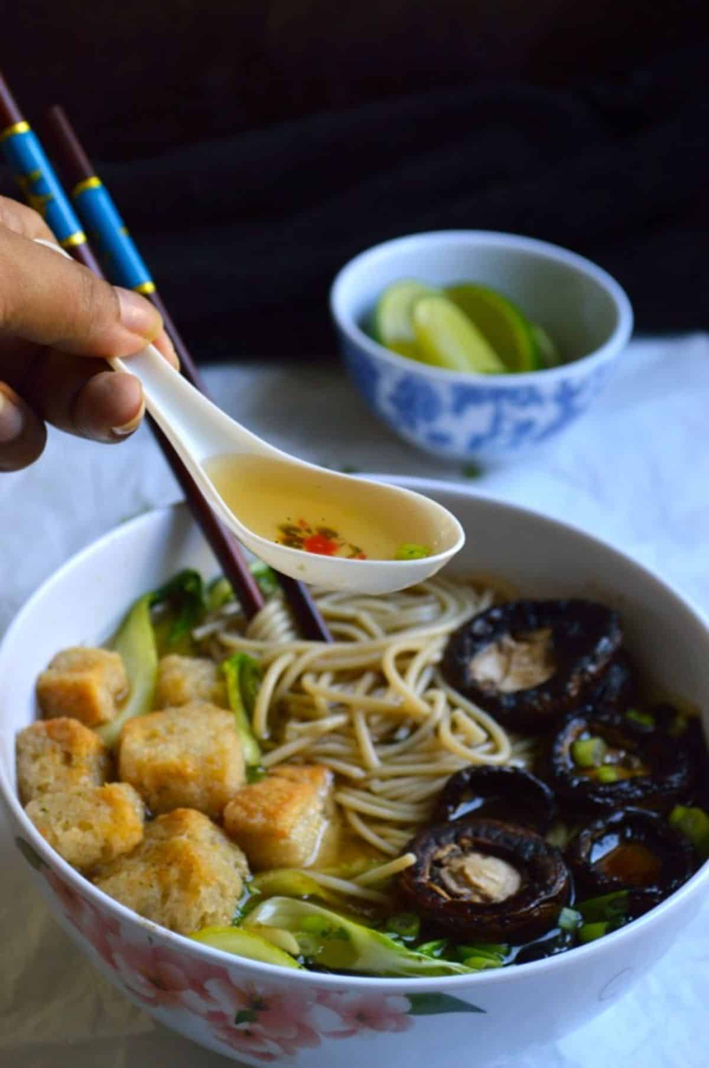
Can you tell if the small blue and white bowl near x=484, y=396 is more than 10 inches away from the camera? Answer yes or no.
yes

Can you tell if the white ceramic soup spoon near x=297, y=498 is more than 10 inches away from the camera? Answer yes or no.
yes

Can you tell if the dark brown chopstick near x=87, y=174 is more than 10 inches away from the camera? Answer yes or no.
yes

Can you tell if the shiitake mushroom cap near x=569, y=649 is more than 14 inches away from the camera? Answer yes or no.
yes

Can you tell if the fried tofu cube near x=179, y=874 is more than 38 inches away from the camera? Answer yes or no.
no

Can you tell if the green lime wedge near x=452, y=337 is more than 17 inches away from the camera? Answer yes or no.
yes

